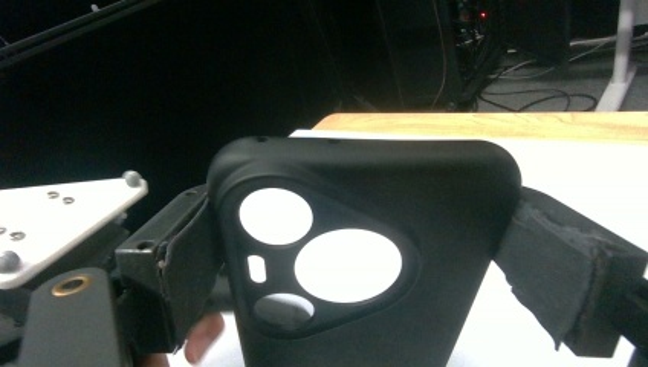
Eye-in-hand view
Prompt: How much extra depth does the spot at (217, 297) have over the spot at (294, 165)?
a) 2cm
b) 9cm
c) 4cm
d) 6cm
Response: b

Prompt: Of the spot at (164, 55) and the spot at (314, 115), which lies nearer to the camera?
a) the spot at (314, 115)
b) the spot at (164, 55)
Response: b

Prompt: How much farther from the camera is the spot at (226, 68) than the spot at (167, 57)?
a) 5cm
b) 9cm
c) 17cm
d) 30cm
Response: c

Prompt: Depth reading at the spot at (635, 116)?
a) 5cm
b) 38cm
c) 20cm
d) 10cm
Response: b

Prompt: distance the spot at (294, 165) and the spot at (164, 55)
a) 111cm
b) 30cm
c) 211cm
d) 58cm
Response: a

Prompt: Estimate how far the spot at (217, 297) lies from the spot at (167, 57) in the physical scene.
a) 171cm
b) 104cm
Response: b

